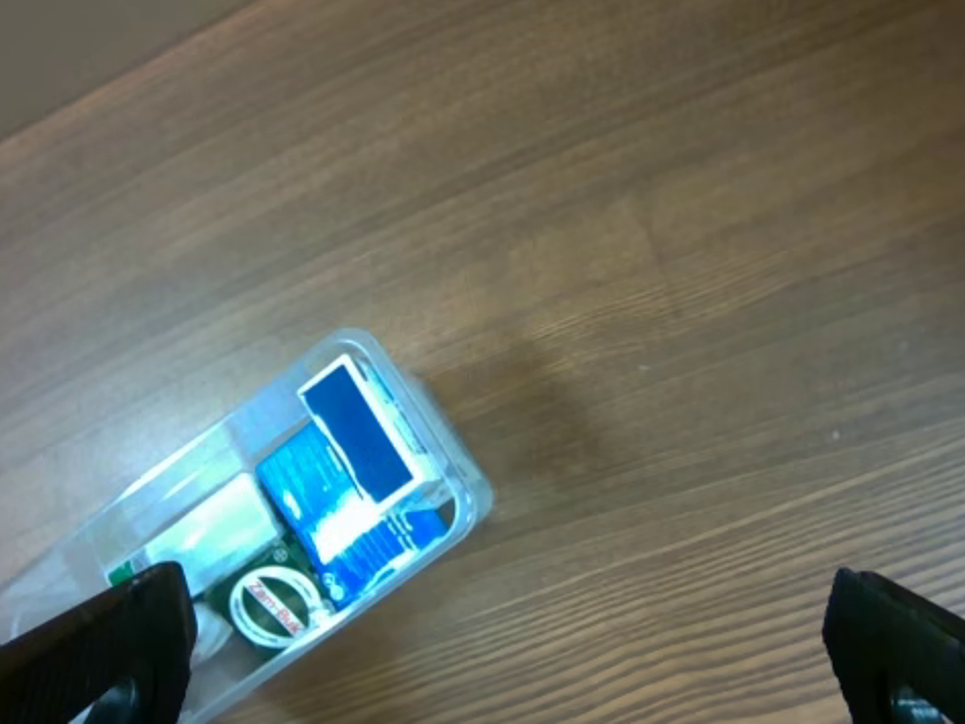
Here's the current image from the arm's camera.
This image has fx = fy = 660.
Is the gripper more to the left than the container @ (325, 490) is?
no
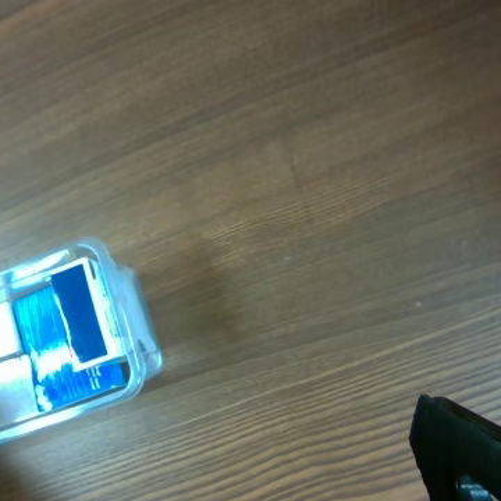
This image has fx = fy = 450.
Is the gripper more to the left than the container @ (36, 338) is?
no
